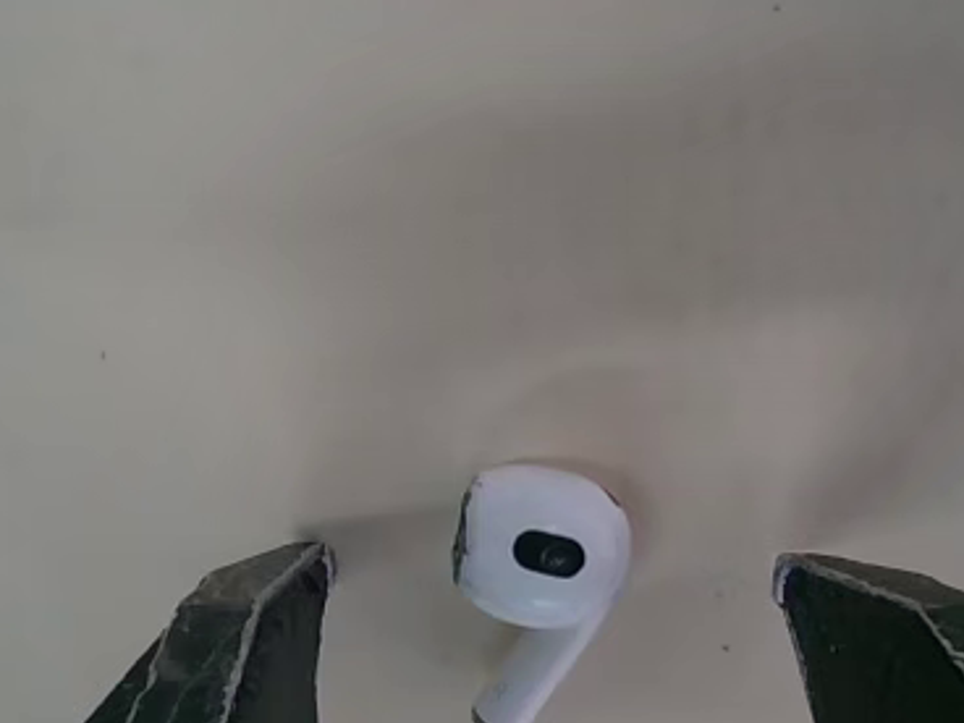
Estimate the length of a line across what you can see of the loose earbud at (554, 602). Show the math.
Actual size: about 1.4 cm
Opposite edges: (475, 602), (614, 602)
Size in pixels = 614 - 475 = 139 px
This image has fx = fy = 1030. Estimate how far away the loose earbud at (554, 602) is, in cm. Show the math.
Depth = focal length * actual size / size in pixels = 1030 * 1.4 / 139 = 10.4 cm
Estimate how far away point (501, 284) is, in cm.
9.6
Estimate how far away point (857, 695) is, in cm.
8.7
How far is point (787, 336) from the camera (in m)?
0.098
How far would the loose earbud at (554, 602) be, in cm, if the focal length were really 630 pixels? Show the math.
Depth = focal length * actual size / size in pixels = 630 * 1.4 / 139 = 6.3 cm
